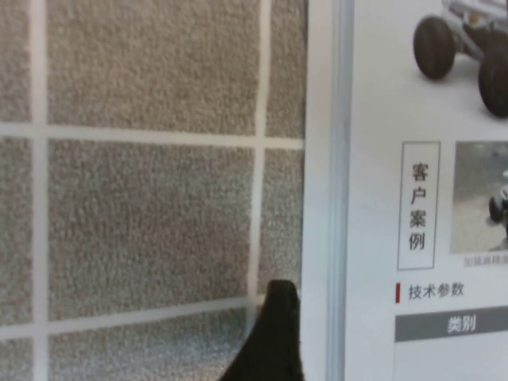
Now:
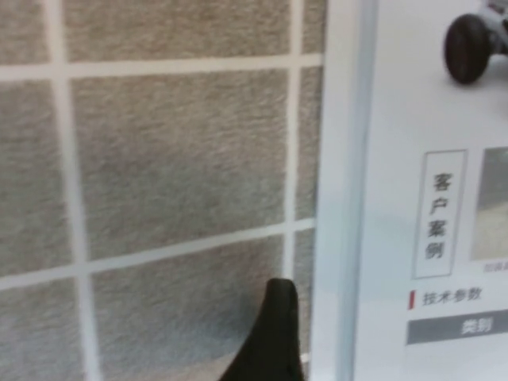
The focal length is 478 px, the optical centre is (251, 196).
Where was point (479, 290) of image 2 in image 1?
[461, 286]
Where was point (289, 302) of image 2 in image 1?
on the gripper
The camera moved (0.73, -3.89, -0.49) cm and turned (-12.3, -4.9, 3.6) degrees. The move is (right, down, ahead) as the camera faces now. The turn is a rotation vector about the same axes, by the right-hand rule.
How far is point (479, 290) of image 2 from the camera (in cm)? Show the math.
In image 1: (461, 286)
Lens distortion: small
Corrected for the turn = (461, 286) rotated by (12.3, 4.9, -3.6) degrees = (511, 169)
Parallax in y = 169 - 290 = -121 px
Pixels from centre = 169 - 196 = -27 px
Depth = (focal length · move down - pixels from centre · move ahead) / parallax = (478 · (-3.89) - (-27) · (-0.49)) / (-121) = (-1859.42 - 13.23) / (-121) = -1872.65 / (-121) = 15.5 cm
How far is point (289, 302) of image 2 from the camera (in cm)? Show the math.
In image 1: it moves with the camera, so can't triangulate
Estimated depth ≈ 9.9 cm
